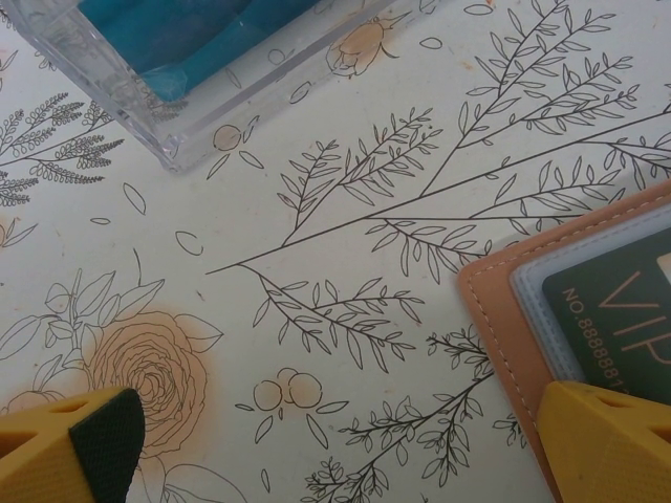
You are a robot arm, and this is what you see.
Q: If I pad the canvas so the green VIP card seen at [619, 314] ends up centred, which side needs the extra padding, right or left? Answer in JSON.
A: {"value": "right"}
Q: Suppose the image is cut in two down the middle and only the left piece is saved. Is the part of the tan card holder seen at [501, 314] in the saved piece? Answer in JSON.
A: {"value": "no"}
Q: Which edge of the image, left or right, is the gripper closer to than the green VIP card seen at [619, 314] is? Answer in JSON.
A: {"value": "left"}
